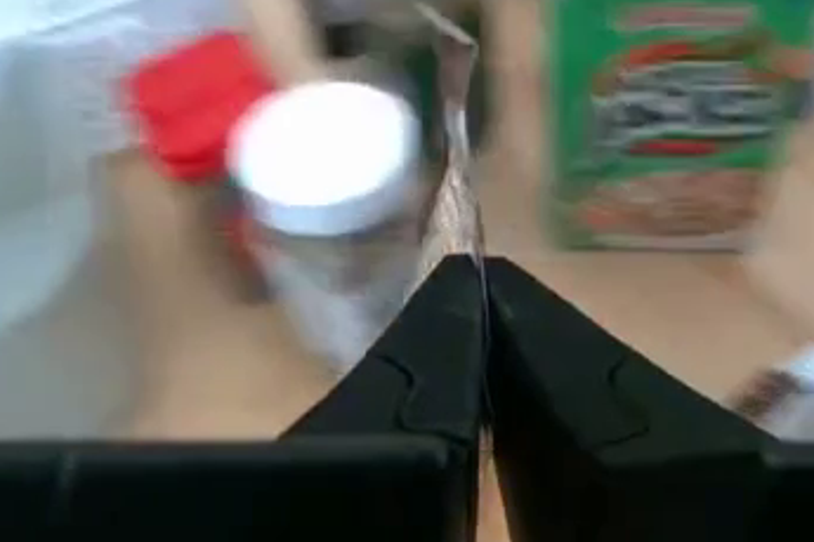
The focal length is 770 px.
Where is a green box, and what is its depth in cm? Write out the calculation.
Location: (687, 67)
Edge pixels: (550, 74), (808, 74)
Apparent span = 808 - 550 = 258 px
Actual span ≈ 7.5 cm
Depth = focal length × actual span / apparent span = 770 × 7.5 / 258 = 22.4 cm
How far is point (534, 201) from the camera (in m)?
0.314
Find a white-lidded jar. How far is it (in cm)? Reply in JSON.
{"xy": [329, 182], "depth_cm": 19.3}
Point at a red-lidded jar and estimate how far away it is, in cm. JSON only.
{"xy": [197, 97], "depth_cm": 26.1}
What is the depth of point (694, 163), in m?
0.253
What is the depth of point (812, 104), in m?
0.327
